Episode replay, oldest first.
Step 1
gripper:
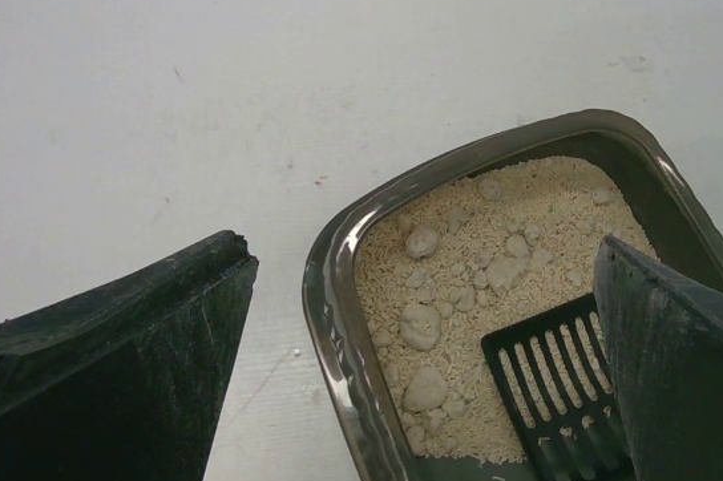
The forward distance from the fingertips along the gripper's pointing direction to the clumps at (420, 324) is 8.3 cm.
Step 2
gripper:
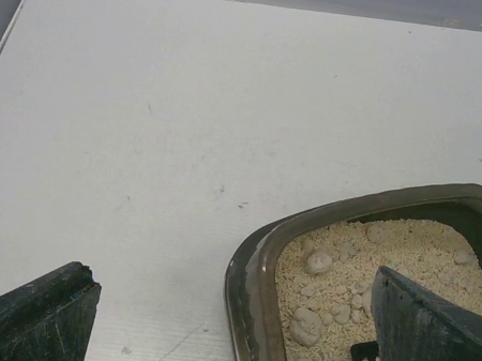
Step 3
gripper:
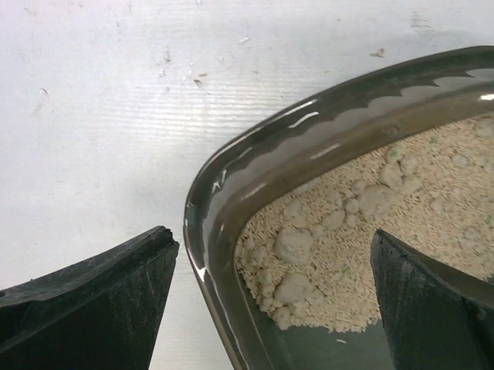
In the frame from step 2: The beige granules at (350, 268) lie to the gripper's right.
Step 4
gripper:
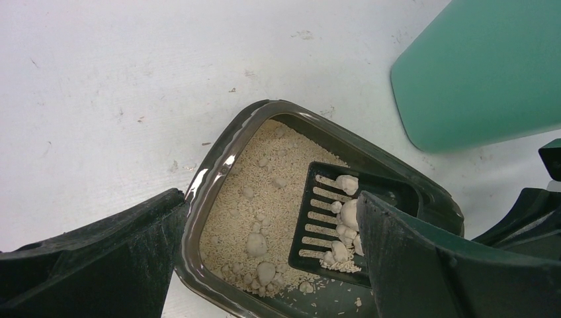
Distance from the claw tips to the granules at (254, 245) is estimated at 24.4 cm.
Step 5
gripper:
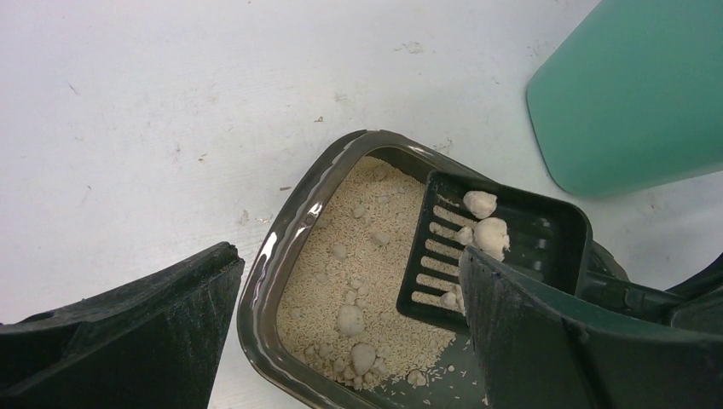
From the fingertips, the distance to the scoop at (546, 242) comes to 16.1 cm.
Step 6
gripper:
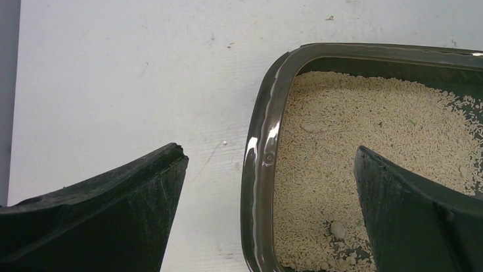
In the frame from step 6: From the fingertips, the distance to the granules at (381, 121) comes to 22.4 cm.
